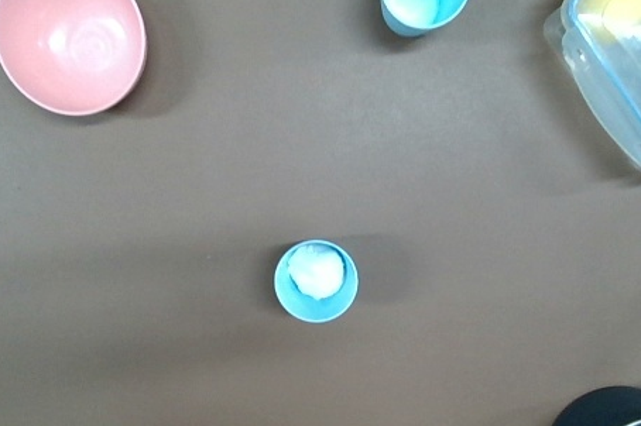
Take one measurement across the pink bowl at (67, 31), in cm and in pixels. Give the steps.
Real span ≈ 13.7 cm
Edges: (2, 67), (134, 1)
Apparent span = √((134 − 2)² + (67 − 1)²) = 148 px
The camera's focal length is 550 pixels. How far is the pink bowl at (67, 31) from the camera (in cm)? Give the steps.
Distance = focal length × real span / apparent span = 550 × 13.7 / 148 = 50.9 cm
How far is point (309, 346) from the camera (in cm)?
59.9
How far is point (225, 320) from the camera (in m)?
0.593
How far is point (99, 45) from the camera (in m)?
0.526
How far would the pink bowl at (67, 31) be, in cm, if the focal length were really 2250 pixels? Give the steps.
Distance = focal length × real span / apparent span = 2250 × 13.7 / 148 = 208.3 cm
